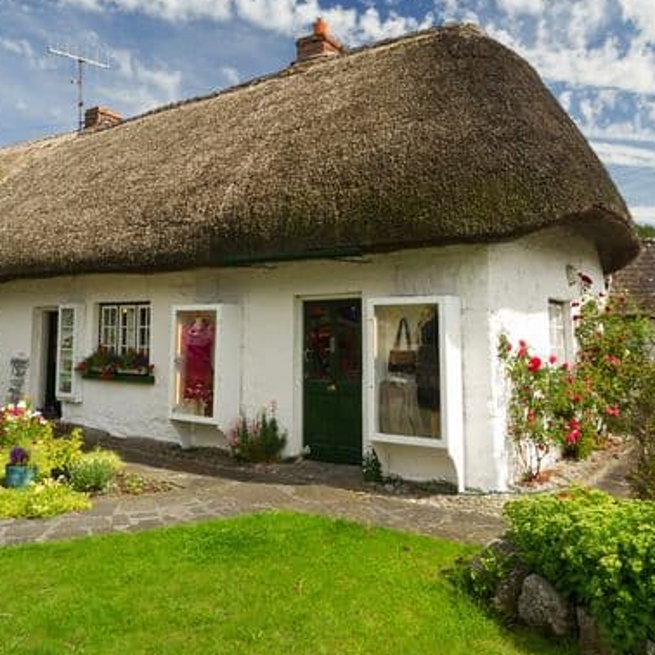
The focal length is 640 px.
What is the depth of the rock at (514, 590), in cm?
402.7
